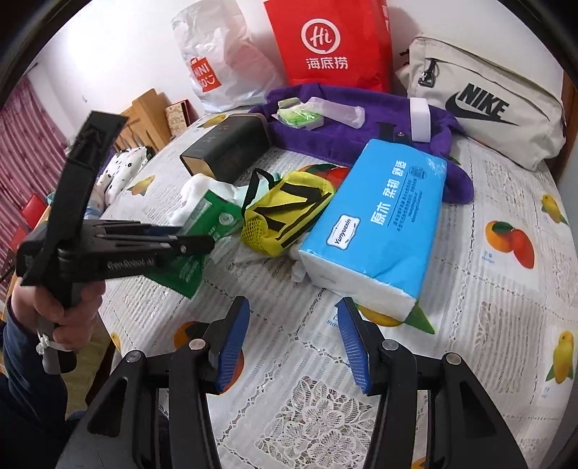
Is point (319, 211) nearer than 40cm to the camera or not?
yes
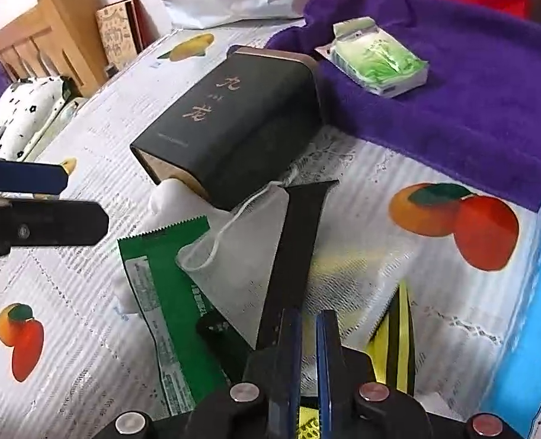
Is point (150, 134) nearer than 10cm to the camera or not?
no
